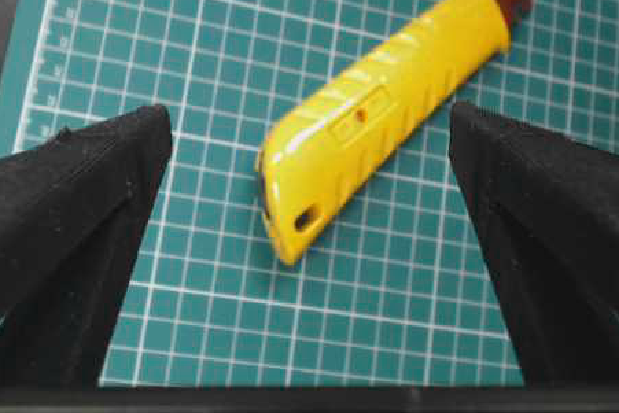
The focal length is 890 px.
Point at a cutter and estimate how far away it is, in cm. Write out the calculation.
Location: (391, 104)
Edge pixels: (350, 66), (415, 131)
Span in pixels = sqrt((415 - 350)^2 + (131 - 66)^2) = 92 px
True span: about 3.1 cm
Depth = focal length * true span / span in pixels = 890 * 3.1 / 92 = 30.0 cm
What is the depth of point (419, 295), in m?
0.307
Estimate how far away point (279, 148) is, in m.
0.279
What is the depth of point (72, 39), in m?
0.286
